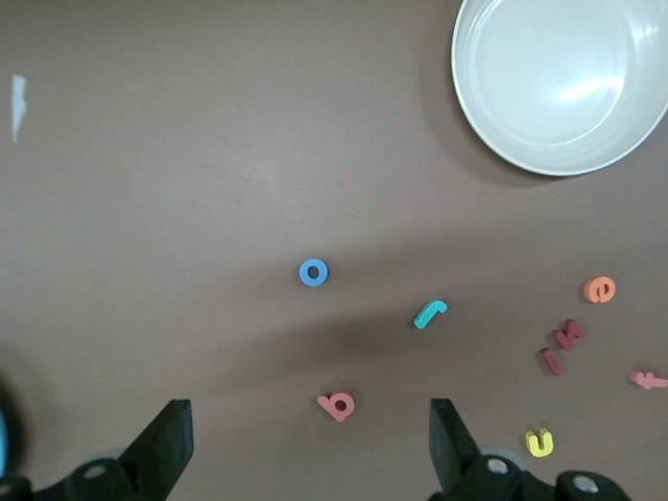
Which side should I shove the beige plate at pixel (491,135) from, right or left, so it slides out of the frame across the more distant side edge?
Right
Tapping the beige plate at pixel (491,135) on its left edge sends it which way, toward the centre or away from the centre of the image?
Away from the centre
